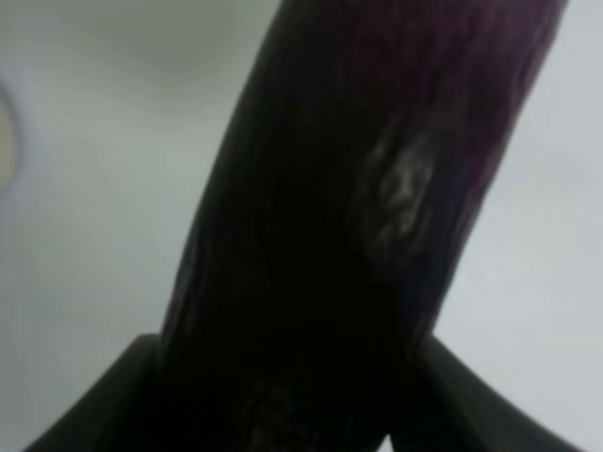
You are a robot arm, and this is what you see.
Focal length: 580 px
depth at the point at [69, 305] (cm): 26
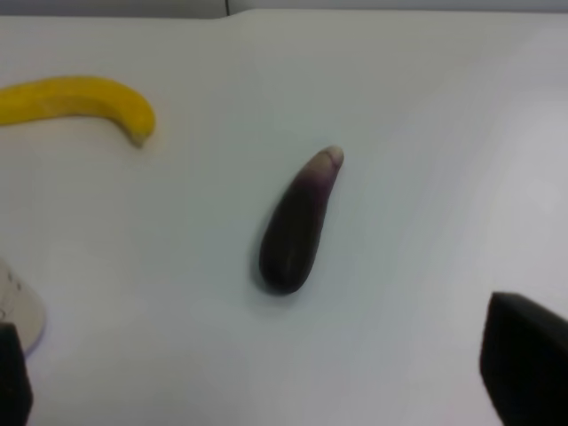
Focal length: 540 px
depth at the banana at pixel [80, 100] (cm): 51
